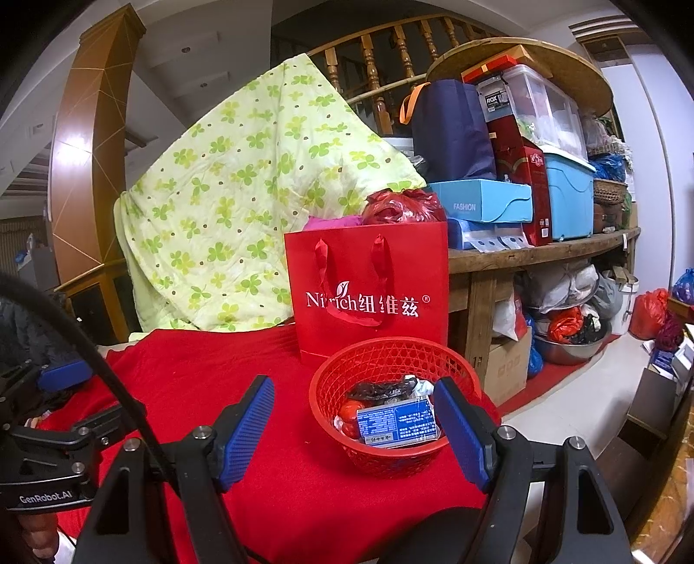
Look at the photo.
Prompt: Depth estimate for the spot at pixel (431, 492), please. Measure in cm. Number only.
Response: 30.1

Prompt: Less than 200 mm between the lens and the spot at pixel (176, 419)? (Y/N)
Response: N.

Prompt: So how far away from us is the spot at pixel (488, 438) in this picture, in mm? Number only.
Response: 76

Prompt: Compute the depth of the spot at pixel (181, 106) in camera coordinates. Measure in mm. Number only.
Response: 2220

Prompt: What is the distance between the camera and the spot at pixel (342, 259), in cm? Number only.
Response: 51.2

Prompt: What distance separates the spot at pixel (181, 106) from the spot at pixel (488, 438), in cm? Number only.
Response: 410.7

